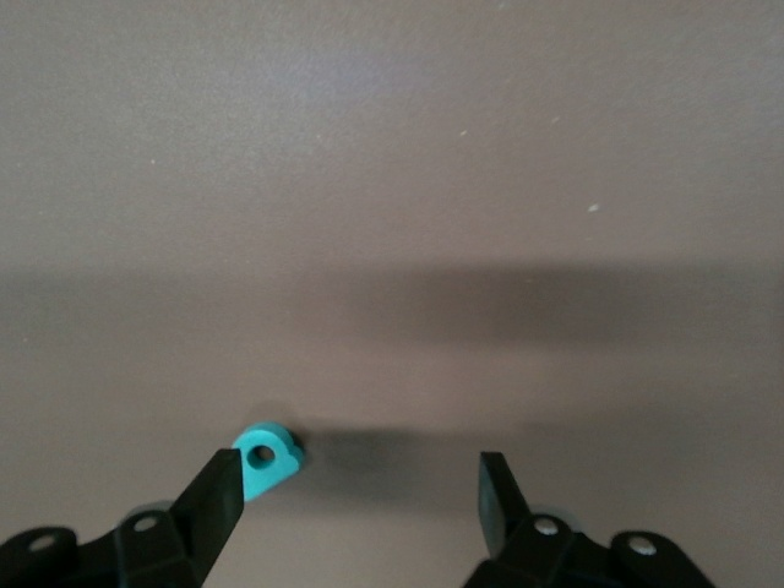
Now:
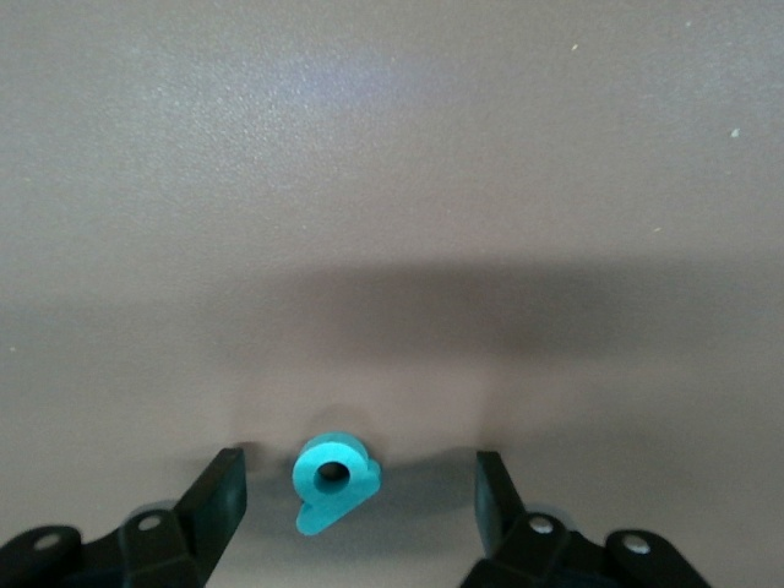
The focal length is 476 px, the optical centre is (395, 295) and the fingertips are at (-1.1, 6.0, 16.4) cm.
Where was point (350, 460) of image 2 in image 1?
[276, 445]
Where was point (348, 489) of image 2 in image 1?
[273, 467]
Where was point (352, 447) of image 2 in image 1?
[278, 436]
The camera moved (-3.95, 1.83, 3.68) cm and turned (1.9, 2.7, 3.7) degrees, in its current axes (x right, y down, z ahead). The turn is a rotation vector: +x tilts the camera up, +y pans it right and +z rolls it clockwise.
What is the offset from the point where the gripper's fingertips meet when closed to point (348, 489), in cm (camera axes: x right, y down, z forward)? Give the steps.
In image 1: (273, 467)
Lens distortion: small
With the camera's turn undone = (273, 467) rotated by (-1.9, -2.7, -3.7) degrees = (259, 496)
Shift in x = 259 - 348 = -89 px
Pixels from centre = 259 - 395 = -136 px
Depth = (focal length * move right - pixels from centre * move ahead) / shift = (476 * (-3.95) - (-136) * 3.68) / (-89) = (-1880.2 - (-500.48)) / (-89) = -1379.72 / (-89) = 15.5 cm
Right of the camera = (x - centre x) * depth / focal length = (348 - 395) * 15.5 / 476 = -1.5 cm
Down from the camera = (y - centre y) * depth / focal length = (489 - 295) * 15.5 / 476 = 6.3 cm
From the fingertips = (right, down, depth) - fingertips = (-1.5, 6.3, 15.5) - (-1.1, 6.0, 16.4) = (-0.4, 0.3, -0.9) cm
Between the fingers? yes
